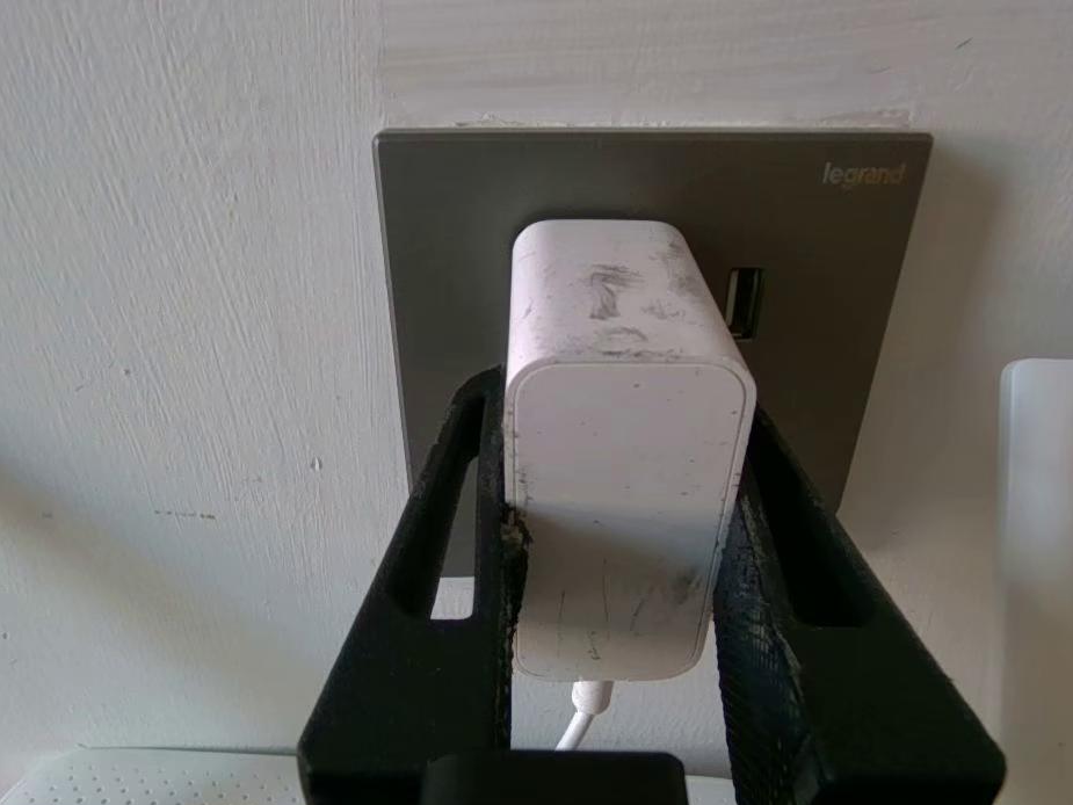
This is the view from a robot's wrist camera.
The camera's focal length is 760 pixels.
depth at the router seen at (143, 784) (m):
0.19
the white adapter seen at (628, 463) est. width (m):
0.03
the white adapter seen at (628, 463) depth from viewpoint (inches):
4
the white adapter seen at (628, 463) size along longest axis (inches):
3
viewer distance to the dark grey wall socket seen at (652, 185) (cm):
12
